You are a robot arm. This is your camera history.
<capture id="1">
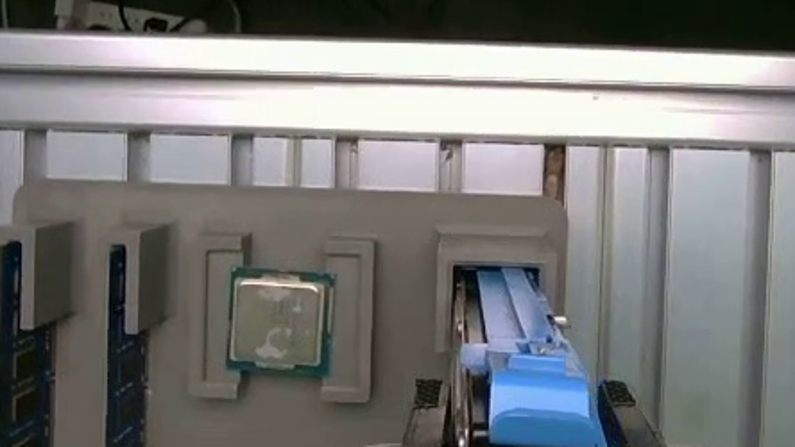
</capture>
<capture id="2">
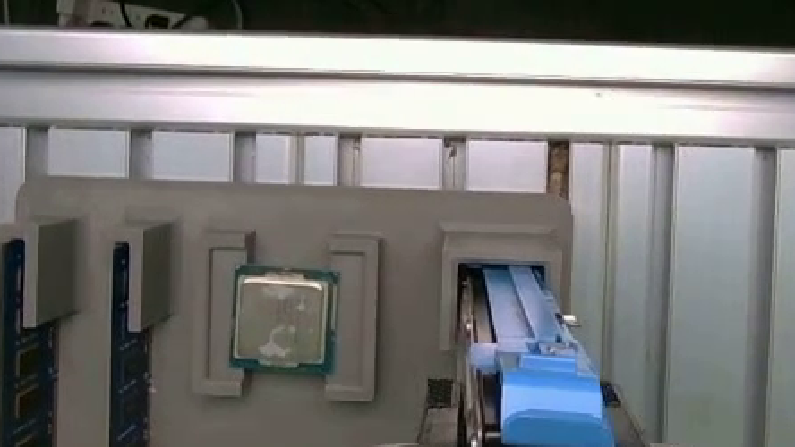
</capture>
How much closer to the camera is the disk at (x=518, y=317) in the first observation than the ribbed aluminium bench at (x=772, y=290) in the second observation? 10.0 centimetres
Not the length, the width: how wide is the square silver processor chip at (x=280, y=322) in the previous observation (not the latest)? ~3.6 centimetres
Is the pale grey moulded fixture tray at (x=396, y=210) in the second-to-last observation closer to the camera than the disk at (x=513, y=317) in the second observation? no
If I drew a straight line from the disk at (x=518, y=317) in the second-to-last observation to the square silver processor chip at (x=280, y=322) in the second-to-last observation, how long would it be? ~11.3 centimetres
